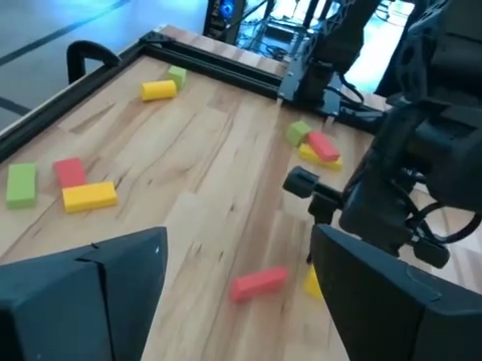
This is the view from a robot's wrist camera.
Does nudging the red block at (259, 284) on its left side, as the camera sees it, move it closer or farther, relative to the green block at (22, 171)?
farther
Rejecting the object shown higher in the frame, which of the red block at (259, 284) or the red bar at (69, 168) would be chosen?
the red block
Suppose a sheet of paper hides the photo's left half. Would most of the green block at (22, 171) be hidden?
yes
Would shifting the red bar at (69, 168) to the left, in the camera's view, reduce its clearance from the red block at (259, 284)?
no
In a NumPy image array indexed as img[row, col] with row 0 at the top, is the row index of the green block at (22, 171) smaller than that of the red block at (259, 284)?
yes
